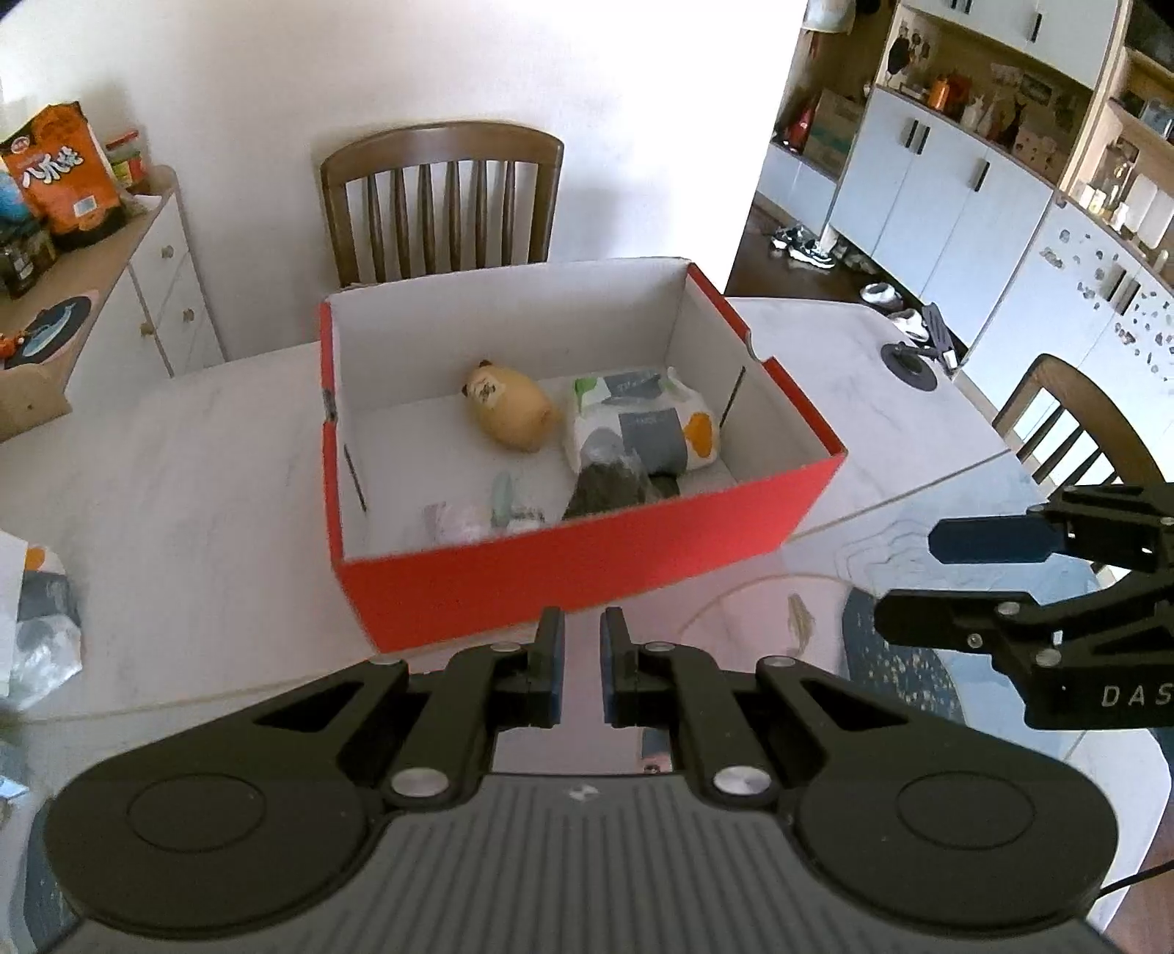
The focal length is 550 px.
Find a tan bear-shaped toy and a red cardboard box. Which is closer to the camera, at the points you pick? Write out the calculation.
Tan bear-shaped toy: pixel (510, 403), depth ≈ 37.0 cm
Red cardboard box: pixel (588, 569), depth ≈ 28.3 cm
Depths: 28.3 < 37.0
Answer: red cardboard box
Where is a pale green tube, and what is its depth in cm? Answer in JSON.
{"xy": [500, 495], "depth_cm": 34.0}
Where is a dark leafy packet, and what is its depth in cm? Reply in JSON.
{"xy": [610, 488], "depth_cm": 34.6}
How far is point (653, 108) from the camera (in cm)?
94.4
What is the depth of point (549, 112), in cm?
89.3
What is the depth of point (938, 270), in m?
1.831
